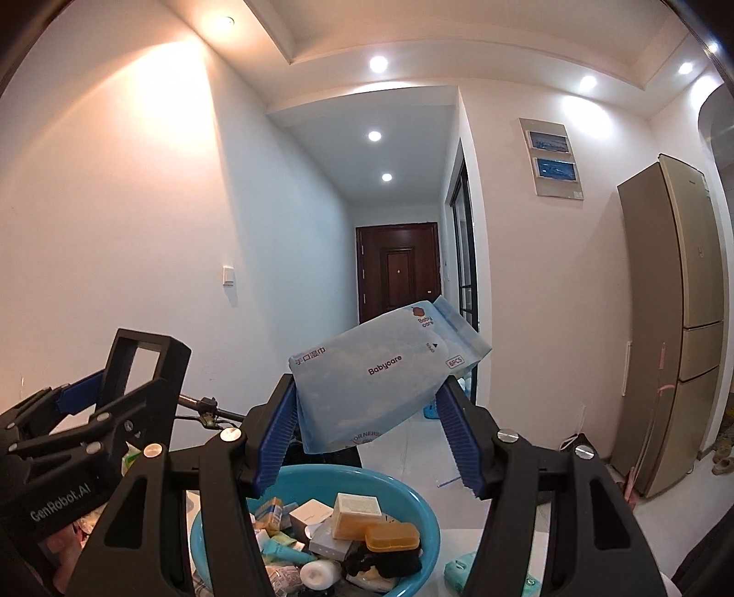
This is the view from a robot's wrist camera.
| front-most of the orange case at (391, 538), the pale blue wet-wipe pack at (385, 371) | the pale blue wet-wipe pack |
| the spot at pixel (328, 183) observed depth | 286.5 cm |
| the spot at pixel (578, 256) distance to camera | 115.9 cm |
